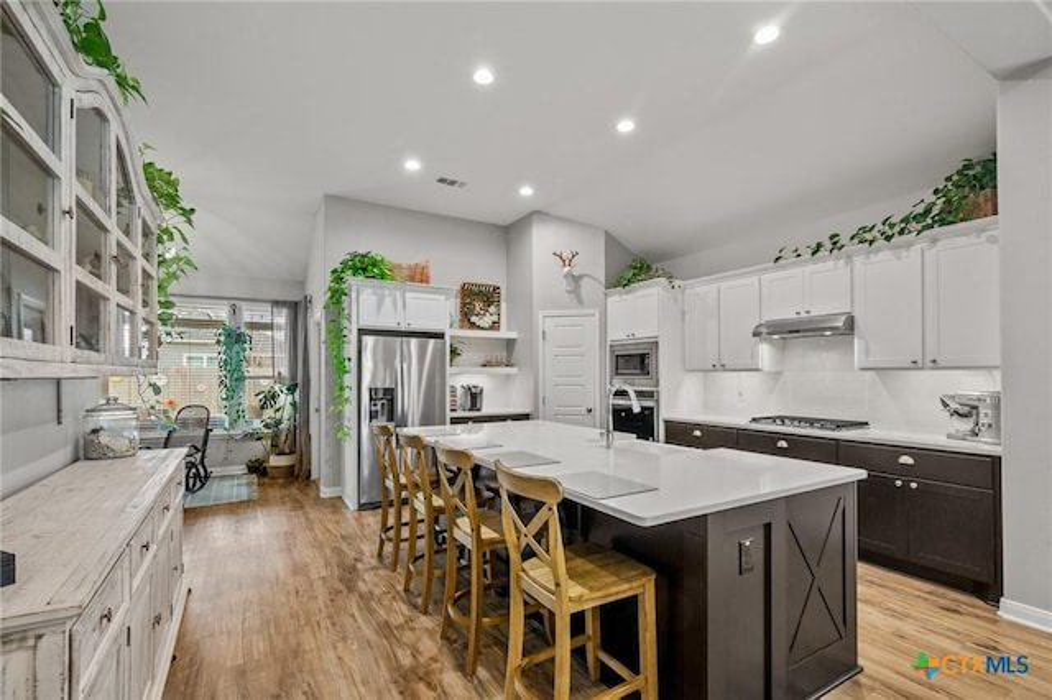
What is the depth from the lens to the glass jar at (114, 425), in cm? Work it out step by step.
Edge pixels: (110, 397), (110, 459)
True span across the view ≈ 31.7 cm
Span in pixels = 459 − 397 = 62 px
Focal length ≈ 490 px
Depth = focal length × true span ÷ span in pixels = 490 × 31.7 ÷ 62 = 250.5 cm
